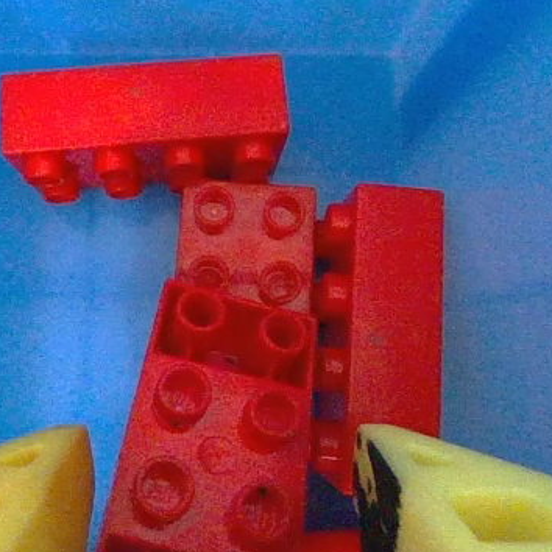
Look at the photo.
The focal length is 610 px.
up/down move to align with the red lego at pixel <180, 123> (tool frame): up by 33 mm
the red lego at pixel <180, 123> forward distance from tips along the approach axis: 63 mm
